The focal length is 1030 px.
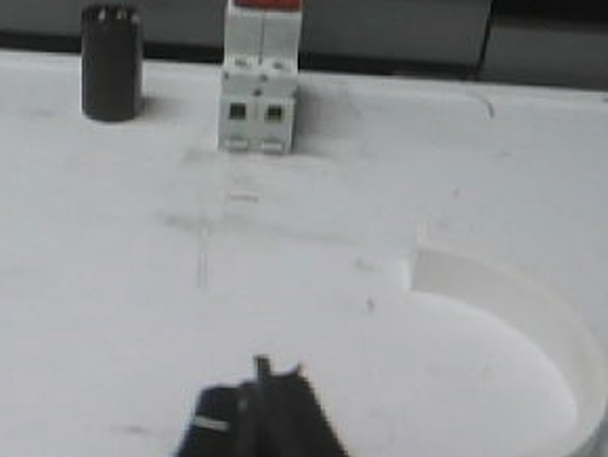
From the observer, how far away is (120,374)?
1.182ft

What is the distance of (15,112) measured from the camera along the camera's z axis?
506 mm

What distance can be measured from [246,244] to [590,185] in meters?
0.174

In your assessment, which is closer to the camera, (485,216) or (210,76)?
(485,216)

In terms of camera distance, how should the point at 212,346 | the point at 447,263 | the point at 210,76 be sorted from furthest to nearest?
the point at 210,76
the point at 447,263
the point at 212,346

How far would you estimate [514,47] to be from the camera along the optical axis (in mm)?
574

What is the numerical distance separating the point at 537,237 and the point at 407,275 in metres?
0.069

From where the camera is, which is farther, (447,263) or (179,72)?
(179,72)

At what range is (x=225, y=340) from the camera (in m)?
0.381

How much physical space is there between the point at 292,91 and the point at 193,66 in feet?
0.367

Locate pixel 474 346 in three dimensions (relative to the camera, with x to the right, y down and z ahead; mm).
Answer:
(64, 44, 394)

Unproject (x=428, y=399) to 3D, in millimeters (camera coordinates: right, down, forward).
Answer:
(43, 59, 368)

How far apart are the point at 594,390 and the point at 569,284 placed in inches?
3.18

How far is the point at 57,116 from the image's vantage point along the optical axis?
50.8cm

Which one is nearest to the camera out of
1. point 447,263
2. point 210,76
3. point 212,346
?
point 212,346

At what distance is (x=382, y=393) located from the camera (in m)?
0.367

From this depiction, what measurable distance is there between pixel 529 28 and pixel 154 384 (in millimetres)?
318

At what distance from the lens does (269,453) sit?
9.6cm

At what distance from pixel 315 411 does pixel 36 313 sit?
0.297m

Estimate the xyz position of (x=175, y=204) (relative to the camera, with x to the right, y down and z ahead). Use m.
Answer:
(-0.057, -0.011, 0.452)

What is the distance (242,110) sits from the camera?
0.480 m

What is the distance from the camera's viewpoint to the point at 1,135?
1.600ft
